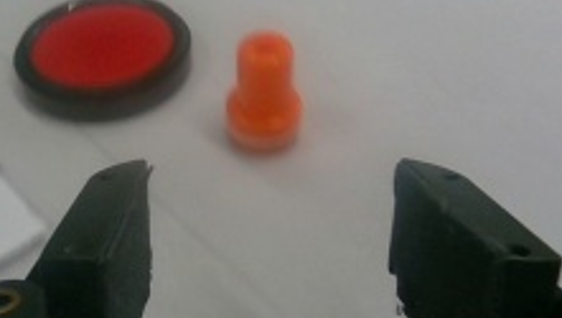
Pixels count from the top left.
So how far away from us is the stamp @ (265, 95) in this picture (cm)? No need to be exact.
about 18 centimetres
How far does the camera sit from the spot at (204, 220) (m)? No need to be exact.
about 0.17 metres
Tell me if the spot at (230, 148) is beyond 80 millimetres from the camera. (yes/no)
yes
